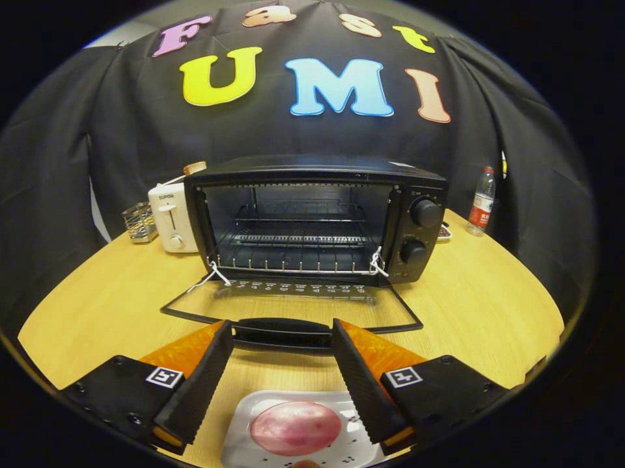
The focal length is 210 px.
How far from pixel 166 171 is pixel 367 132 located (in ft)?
2.335

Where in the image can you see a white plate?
(254, 448)

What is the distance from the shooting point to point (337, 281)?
31.7 centimetres

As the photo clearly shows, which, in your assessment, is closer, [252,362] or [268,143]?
[252,362]

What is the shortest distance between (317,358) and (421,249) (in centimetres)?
19.4

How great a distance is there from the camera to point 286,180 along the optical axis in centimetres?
21.8

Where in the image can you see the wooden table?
(476, 306)

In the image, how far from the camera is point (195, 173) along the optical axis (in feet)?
0.711

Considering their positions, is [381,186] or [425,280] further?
[425,280]

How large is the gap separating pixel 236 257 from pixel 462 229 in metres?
0.683

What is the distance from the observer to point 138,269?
11.39 inches

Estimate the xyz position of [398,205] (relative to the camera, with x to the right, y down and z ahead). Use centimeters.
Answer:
(10.3, -3.8, 23.3)

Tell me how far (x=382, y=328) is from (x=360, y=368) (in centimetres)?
17.5

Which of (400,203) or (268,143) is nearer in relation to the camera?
(400,203)

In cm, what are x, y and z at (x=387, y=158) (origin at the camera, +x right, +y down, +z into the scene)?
(26.7, -29.5, 65.0)

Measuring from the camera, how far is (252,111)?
0.541m

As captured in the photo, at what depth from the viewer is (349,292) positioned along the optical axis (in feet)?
0.981

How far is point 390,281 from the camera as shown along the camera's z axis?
0.284 meters

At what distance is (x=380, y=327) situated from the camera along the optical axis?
230 millimetres
